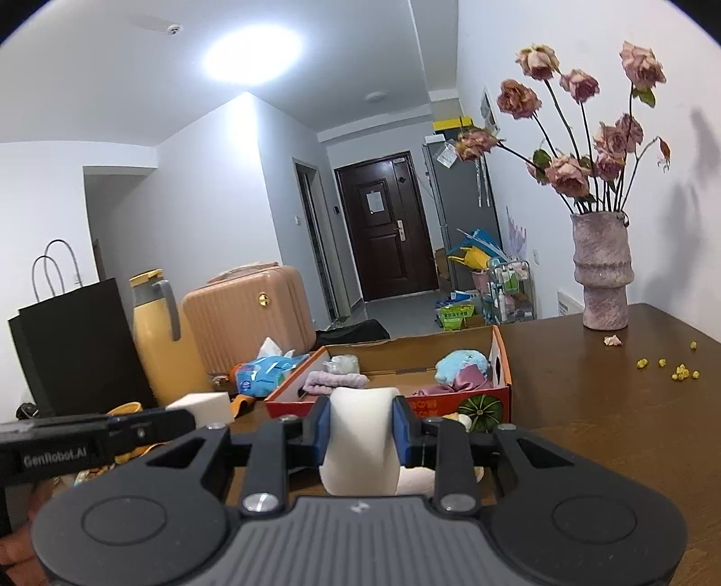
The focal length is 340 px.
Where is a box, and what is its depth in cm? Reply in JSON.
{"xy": [404, 363], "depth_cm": 61.5}
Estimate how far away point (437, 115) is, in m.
3.201
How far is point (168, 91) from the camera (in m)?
1.994
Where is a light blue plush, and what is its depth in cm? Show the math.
Pixel: (456, 357)
Edge pixels: (435, 373), (485, 356)
Span in the image = sqrt((485 - 435)^2 + (373 - 356)^2) = 53 px
True span: about 8.6 cm
Distance = focal length * true span / span in the image = 340 * 8.6 / 53 = 55.2 cm
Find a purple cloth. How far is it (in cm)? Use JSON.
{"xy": [469, 379], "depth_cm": 42.6}
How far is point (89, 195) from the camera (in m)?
3.234
